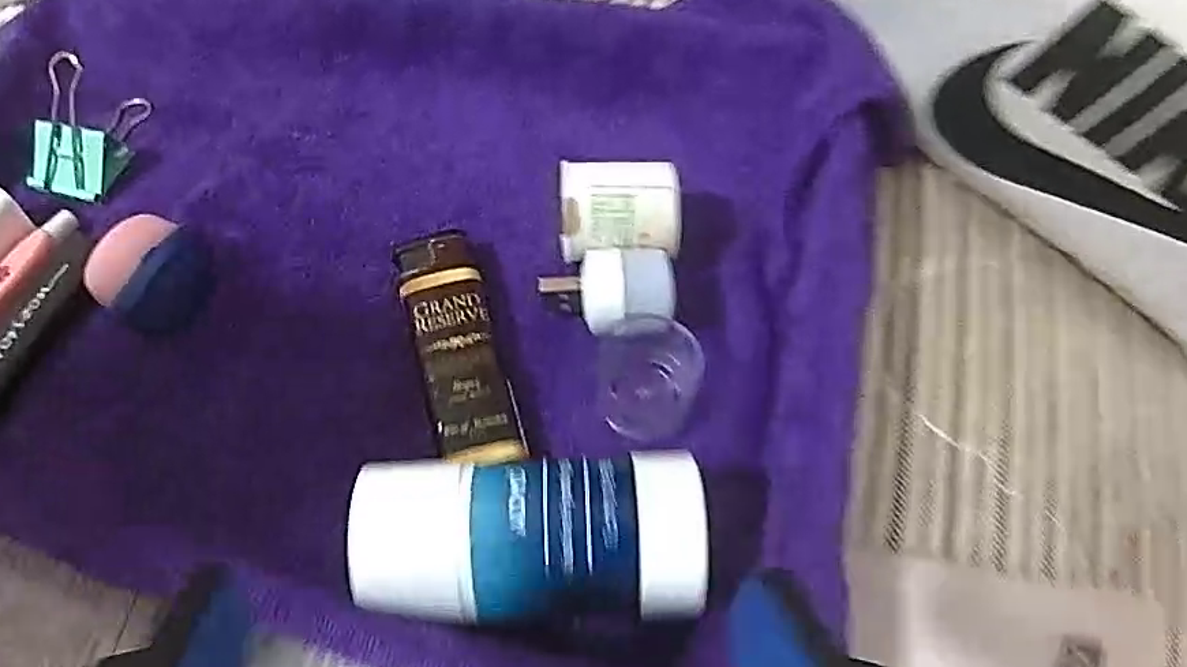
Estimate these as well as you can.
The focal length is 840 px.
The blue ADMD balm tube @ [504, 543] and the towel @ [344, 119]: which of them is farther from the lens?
The towel.

